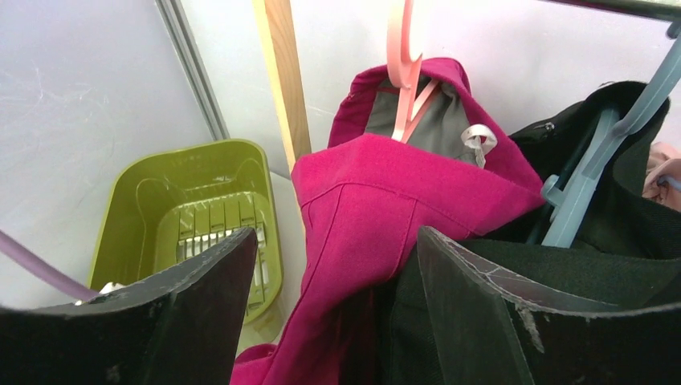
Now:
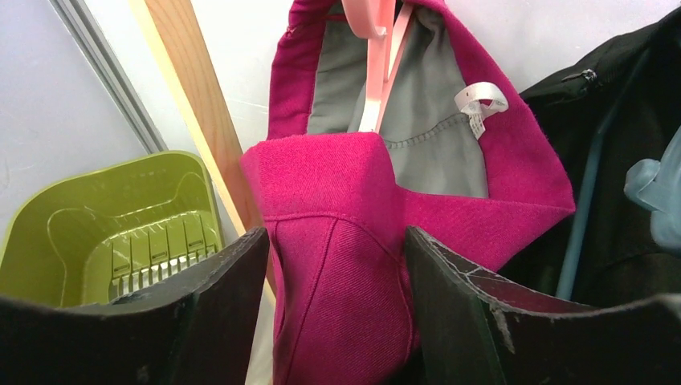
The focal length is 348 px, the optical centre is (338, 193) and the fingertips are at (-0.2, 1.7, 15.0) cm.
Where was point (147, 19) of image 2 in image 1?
[271, 59]
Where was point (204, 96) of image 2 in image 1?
[294, 105]
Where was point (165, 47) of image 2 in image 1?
[278, 72]
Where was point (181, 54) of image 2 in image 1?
[285, 78]
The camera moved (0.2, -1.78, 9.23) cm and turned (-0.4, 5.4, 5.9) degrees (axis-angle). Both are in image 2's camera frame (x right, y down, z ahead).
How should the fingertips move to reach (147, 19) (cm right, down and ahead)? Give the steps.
In image 1: (271, 59)
Lens distortion: small
Without the rotation = (271, 59) rotated by (0.4, -5.4, -5.9) degrees = (222, 62)
Shift in x = 222 - 147 = 75 px
Pixels from centre = 222 - 338 = -116 px
Depth = (focal length * move right - pixels from centre * move ahead) / shift = (348 * 0.2 - (-116) * 9.23) / 75 = (69.6 - (-1070.68)) / 75 = 1140.28 / 75 = 15.2 cm
Right of the camera ≈ -8.5 cm
Down from the camera ≈ -7.7 cm
Offset = (right, down, depth) - fingertips = (-8.5, -7.7, 15.2) - (-0.2, 1.7, 15.0) = (-8.3, -9.4, 0.2) cm
Between the fingers? no
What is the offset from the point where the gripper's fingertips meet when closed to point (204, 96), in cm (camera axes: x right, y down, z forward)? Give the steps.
In image 1: (294, 105)
Lens distortion: small
Without the rotation = (294, 105) rotated by (0.4, -5.4, -5.9) degrees = (251, 108)
Shift in x = 251 - 204 = 47 px
Pixels from centre = 251 - 338 = -87 px
Depth = (focal length * move right - pixels from centre * move ahead) / shift = (348 * 0.2 - (-87) * 9.23) / 47 = (69.6 - (-803.01)) / 47 = 872.61 / 47 = 18.6 cm
Right of the camera = (x - centre x) * depth / focal length = (204 - 338) * 18.6 / 348 = -7.2 cm
Down from the camera = (y - centre y) * depth / focal length = (96 - 193) * 18.6 / 348 = -5.2 cm
Offset = (right, down, depth) - fingertips = (-7.2, -5.2, 18.6) - (-0.2, 1.7, 15.0) = (-7.0, -6.9, 3.6) cm
Between the fingers? no
